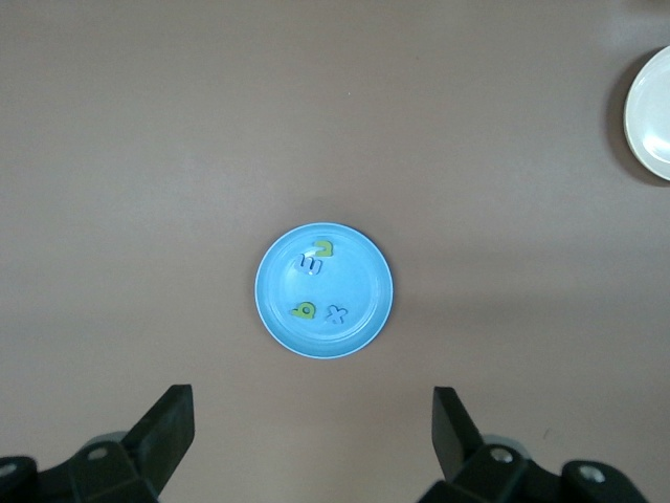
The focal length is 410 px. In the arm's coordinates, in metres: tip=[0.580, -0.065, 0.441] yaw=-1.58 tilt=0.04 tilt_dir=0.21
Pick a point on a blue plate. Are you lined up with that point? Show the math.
Blue plate: at (325, 285)
Where the gripper would land: (334, 281)
Offset right in the picture ≈ -0.015 m
Offset up in the picture ≈ -0.006 m
Picture right, in the arm's axes = (cos(yaw), sin(yaw)) = (cos(-1.58), sin(-1.58)) = (-0.009, -1.000)
Picture up, in the arm's axes = (-sin(yaw), cos(yaw)) = (1.000, -0.009)
Move = offset right × picture right + offset up × picture up = -0.015 × (-0.009, -1.000) + (-0.006) × (1.000, -0.009) = (-0.006, 0.015) m
New position = tip + move = (0.580, -0.065) + (-0.006, 0.015) = (0.574, -0.050) m
Length of the move = √((-0.006)² + 0.015²) = 0.016 m
Lined up (within 0.02 m)? 0.016 < 0.02, so yes
